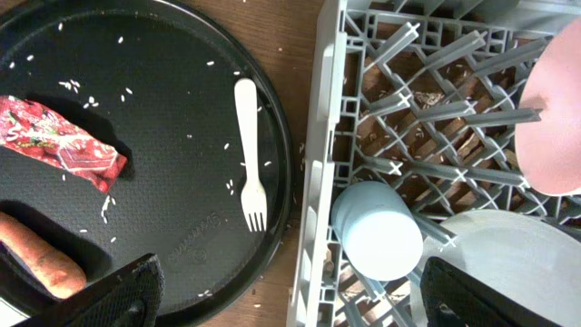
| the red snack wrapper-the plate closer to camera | plate |
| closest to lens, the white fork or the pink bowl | pink bowl |
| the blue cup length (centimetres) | 9.7 |
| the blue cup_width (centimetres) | 5.8 |
